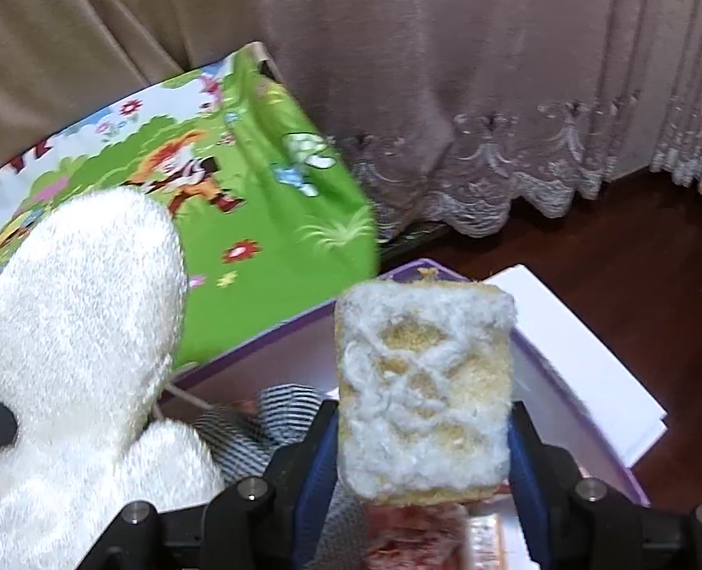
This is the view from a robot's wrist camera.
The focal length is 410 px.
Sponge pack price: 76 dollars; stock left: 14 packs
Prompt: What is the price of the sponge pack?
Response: The sponge pack costs 76 dollars.

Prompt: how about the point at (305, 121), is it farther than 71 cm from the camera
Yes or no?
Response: no

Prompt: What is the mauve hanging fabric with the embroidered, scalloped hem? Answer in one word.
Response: Curtain

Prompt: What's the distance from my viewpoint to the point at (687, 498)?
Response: 59.8 cm

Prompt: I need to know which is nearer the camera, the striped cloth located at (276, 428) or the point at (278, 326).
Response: the striped cloth located at (276, 428)

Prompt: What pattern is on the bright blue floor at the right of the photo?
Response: The floor isn't bright blue; it is dark reddish-brown.

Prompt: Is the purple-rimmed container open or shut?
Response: Open at the top

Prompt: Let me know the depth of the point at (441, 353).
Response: 10.3 cm

